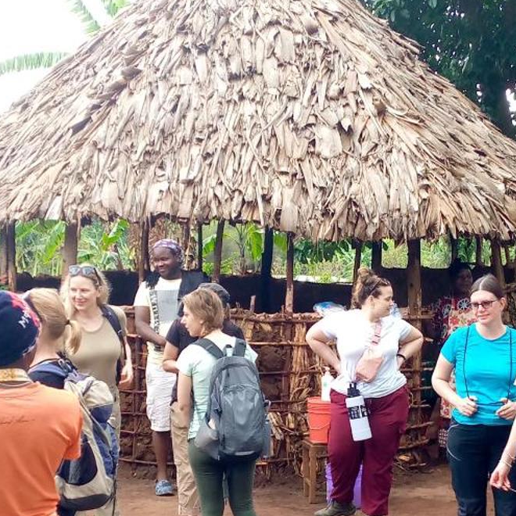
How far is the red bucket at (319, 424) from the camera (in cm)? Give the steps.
Opposite edges: (318, 397), (318, 445)
Actual size ≈ 34.6 cm
Size in pixels = 445 − 397 = 48 px
Focal length ≈ 1040 px
Distance = focal length × actual size / size in pixels = 1040 × 34.6 / 48 = 749.7 cm
